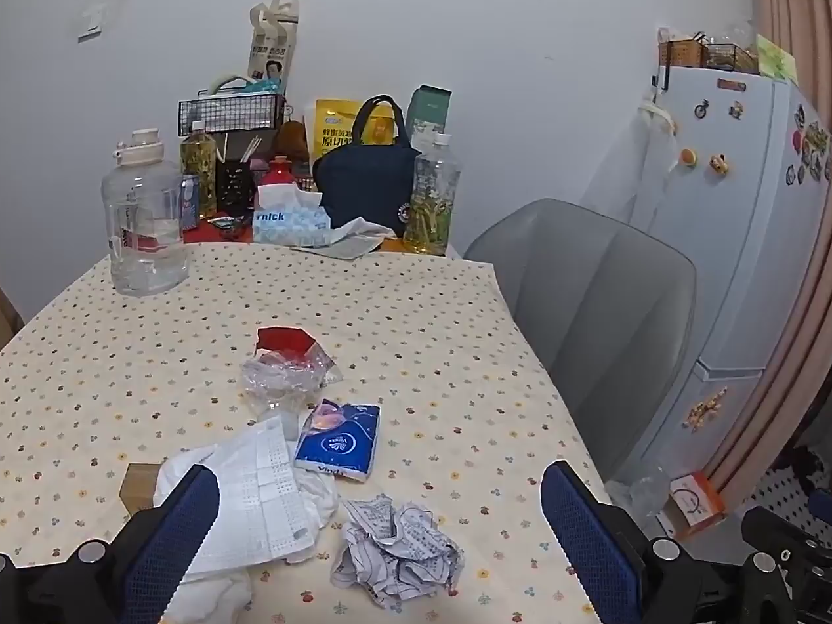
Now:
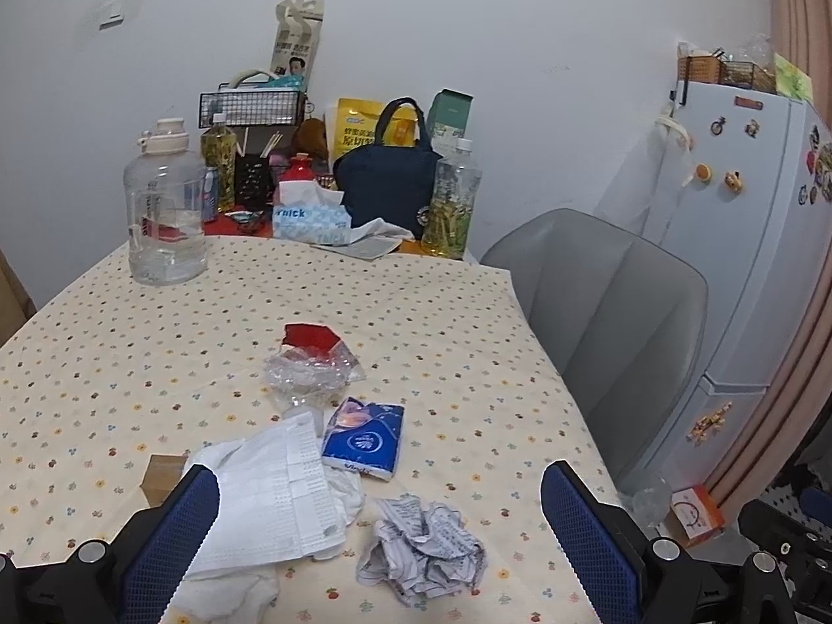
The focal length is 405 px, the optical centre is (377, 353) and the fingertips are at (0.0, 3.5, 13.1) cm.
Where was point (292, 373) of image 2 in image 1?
[266, 377]
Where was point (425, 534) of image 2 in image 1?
[393, 536]
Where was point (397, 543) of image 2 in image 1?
[364, 546]
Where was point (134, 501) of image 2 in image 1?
[114, 509]
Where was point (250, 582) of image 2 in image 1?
[223, 586]
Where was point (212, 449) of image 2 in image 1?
[186, 456]
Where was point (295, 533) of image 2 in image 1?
[264, 537]
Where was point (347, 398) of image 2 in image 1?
[322, 400]
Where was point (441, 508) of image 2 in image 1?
[412, 509]
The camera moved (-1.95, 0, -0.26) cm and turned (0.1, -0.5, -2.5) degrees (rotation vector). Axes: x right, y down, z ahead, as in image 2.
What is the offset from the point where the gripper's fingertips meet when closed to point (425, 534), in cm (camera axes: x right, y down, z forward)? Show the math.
Same point in image 1: (393, 536)
Lens distortion: too large to triangulate
Estimated depth ~ 20.3 cm
Right of the camera ~ 2.6 cm
Down from the camera ~ 9.8 cm
From the fingertips = (right, down, depth) - fingertips = (2.6, 9.8, 20.3) - (0.0, 3.5, 13.1) = (2.6, 6.3, 7.2) cm
Between the fingers? no
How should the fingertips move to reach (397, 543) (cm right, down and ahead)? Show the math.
Same point in image 1: (364, 546)
Lens distortion: too large to triangulate
Estimated depth ~ 19.2 cm
Right of the camera ~ 1.0 cm
Down from the camera ~ 9.8 cm
From the fingertips = (right, down, depth) - fingertips = (1.0, 9.8, 19.2) - (0.0, 3.5, 13.1) = (1.0, 6.3, 6.1) cm
Between the fingers? no
